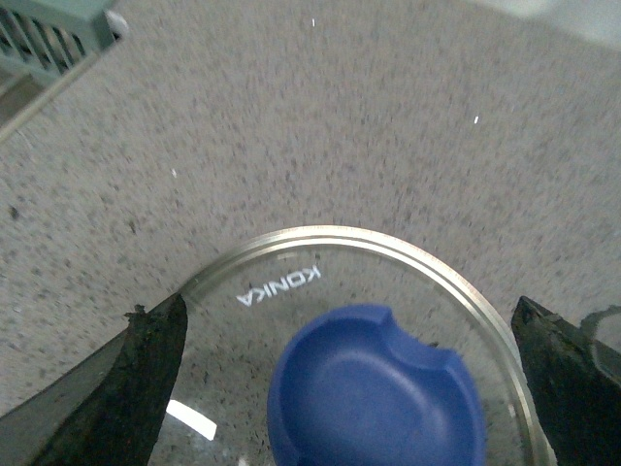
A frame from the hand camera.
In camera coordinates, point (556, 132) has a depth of 25 centimeters.
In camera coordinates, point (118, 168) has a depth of 20 centimeters.
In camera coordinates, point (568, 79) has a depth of 29 centimeters.
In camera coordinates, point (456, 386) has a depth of 11 centimeters.
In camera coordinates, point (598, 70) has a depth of 30 centimeters.
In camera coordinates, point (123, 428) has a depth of 7 centimeters.
